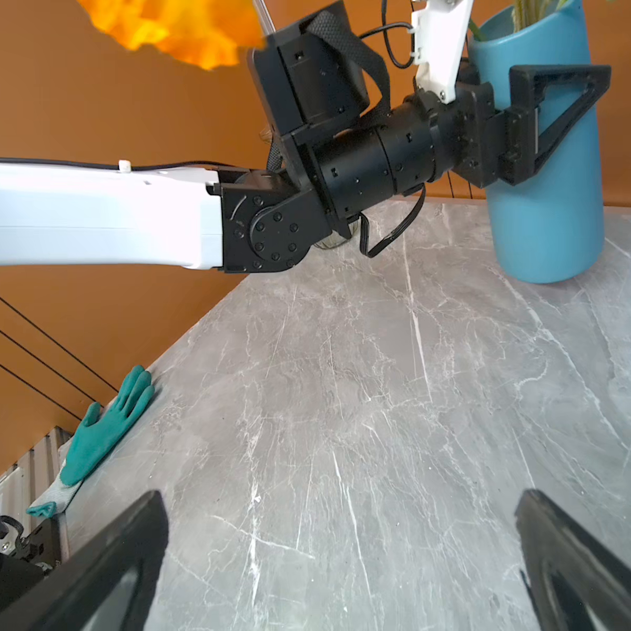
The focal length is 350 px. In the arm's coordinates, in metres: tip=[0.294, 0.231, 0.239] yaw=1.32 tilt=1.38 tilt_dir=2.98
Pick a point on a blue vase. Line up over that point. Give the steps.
Blue vase: at (543, 191)
Where the gripper would land: below the image
Offset right in the image ~ 0.150 m
Offset up in the image ~ 0.243 m
Image right, in the arm's axes = (cos(yaw), sin(yaw)) = (cos(1.32), sin(1.32)) = (0.248, 0.969)
Image up, in the arm's axes = (-sin(yaw), cos(yaw)) = (-0.969, 0.248)
Move = offset right * image right + offset up * image up = 0.150 * (0.248, 0.969) + 0.243 * (-0.969, 0.248) = (-0.198, 0.206) m
Goal = tip + move = (0.294, 0.231) + (-0.198, 0.206) = (0.096, 0.437) m
Distance to move = sqrt((-0.198)**2 + 0.206**2) = 0.286 m
Lined up to begin with (within 0.02 m)? 0.286 >= 0.02, so no
